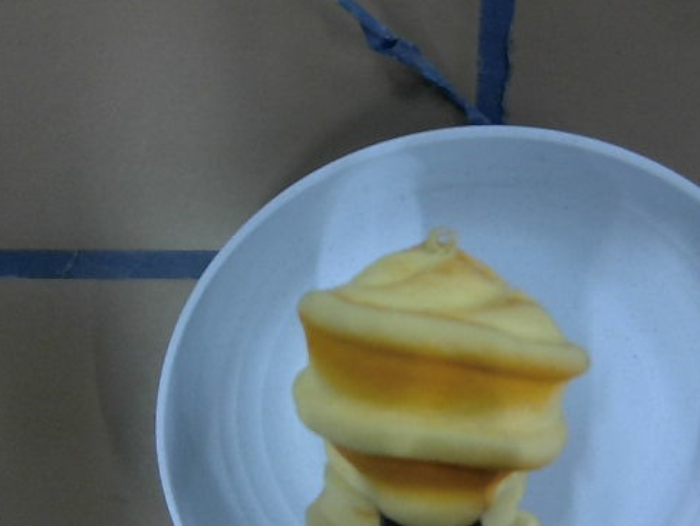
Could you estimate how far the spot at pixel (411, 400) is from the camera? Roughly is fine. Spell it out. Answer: One hundred twenty-two millimetres
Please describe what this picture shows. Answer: A yellow and golden-brown swirled object resembling a toy pastry or soft-serve ice cream is seen over a pale round dish, on a brown surface marked with strips of blue tape.
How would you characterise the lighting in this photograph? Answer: Rather dim and muted
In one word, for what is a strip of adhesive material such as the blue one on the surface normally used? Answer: Masking
